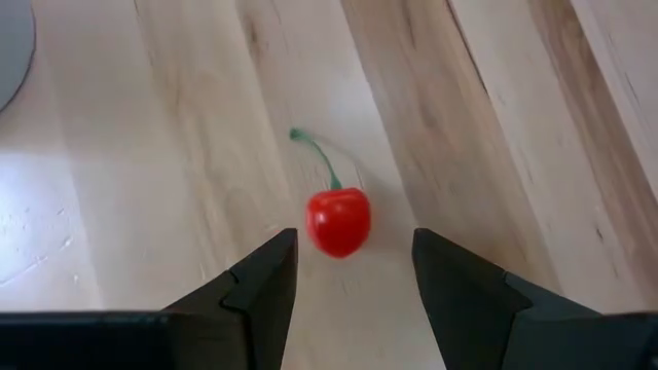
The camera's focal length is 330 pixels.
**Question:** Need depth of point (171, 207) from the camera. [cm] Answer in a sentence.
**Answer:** The distance between the lens and point (171, 207) is 14.3 cm.

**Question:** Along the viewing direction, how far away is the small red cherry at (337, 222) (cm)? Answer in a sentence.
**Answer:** The range from the camera to the small red cherry at (337, 222) is 11.6 cm.

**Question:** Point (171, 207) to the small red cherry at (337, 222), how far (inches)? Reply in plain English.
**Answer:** Straight-line distance, point (171, 207) to the small red cherry at (337, 222): 3.0 in.

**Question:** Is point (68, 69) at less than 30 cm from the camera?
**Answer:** Yes.

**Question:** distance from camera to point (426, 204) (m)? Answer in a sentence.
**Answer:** In this image, the depth of point (426, 204) is roughly 0.132 m.

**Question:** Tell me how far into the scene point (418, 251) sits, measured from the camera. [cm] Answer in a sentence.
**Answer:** Point (418, 251) has a depth from the camera of 10.0 cm.

